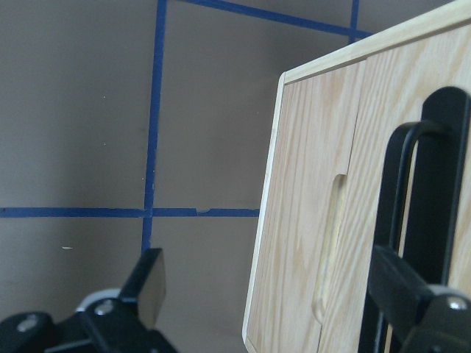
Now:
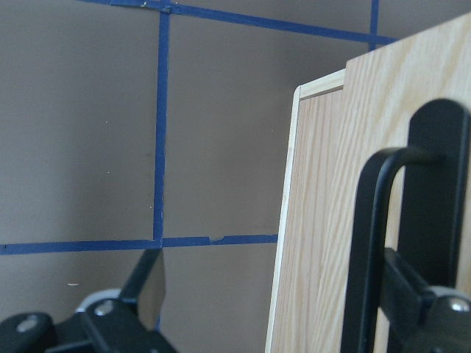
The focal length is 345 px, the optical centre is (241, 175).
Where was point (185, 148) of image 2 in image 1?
[176, 125]
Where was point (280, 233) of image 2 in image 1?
[262, 207]
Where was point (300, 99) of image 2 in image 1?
[284, 84]
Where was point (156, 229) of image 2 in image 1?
[147, 200]
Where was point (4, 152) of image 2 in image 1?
[5, 120]
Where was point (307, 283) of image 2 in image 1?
[284, 249]
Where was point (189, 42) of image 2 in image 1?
[183, 25]
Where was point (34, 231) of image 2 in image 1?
[32, 196]
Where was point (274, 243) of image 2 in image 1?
[256, 216]
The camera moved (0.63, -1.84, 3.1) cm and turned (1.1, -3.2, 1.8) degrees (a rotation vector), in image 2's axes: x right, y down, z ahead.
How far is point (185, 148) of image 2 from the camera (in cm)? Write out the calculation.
Same point in image 1: (176, 125)
Lens distortion: small
Corrected for the turn = (176, 125) rotated by (-1.1, 3.2, -1.8) degrees = (194, 134)
Shift in y = 134 − 148 = -14 px
Pixels from centre = 134 − 175 = -41 px
Depth = (focal length × move down − pixels from centre × move ahead) / shift = (345 × (-1.84) − (-41) × 3.1) / (-14) = (-634.8 − (-127.1)) / (-14) = -507.7 / (-14) = 36.3 cm
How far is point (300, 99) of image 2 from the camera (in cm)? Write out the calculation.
Same point in image 1: (284, 84)
Lens distortion: small
Corrected for the turn = (284, 84) rotated by (-1.1, 3.2, -1.8) degrees = (301, 89)
Shift in y = 89 − 99 = -10 px
Pixels from centre = 89 − 175 = -86 px
Depth = (focal length × move down − pixels from centre × move ahead) / shift = (345 × (-1.84) − (-86) × 3.1) / (-10) = (-634.8 − (-266.6)) / (-10) = -368.2 / (-10) = 36.8 cm
